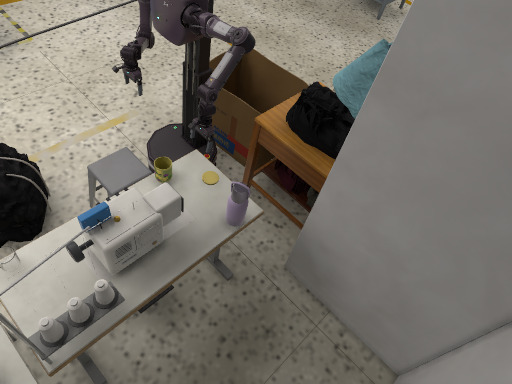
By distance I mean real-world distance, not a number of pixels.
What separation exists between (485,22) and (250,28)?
12.328 feet

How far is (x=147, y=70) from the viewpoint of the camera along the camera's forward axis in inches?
146.21

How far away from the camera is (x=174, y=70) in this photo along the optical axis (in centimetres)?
378.0

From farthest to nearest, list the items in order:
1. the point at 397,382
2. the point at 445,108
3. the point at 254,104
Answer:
the point at 254,104, the point at 397,382, the point at 445,108

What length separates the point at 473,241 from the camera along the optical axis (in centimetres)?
147.5

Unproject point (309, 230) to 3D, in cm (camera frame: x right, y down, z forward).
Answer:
(31.3, 22.6, 222.3)

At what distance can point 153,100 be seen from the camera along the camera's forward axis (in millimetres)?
3471

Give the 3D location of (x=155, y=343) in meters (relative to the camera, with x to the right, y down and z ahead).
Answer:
(-0.590, 0.889, 2.227)

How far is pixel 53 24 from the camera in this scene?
3919 mm

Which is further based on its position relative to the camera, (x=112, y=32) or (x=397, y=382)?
(x=112, y=32)

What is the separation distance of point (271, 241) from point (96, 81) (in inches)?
87.65

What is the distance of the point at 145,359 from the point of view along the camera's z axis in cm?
216.8

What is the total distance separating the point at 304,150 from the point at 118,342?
157.4 centimetres

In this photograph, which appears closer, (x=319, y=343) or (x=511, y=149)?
(x=511, y=149)

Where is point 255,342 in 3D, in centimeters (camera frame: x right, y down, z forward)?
(-0.3, 92.0, 232.1)

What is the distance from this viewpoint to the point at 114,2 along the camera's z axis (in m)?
4.349

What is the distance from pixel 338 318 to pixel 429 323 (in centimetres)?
70.8

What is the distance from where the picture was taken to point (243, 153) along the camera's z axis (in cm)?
306.5

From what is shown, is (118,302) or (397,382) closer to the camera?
(118,302)

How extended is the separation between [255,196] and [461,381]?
72.44 inches

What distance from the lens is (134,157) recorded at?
2449 millimetres

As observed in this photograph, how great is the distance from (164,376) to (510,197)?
6.261 ft

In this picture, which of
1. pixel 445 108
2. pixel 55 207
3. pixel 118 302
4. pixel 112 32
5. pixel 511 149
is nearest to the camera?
pixel 511 149
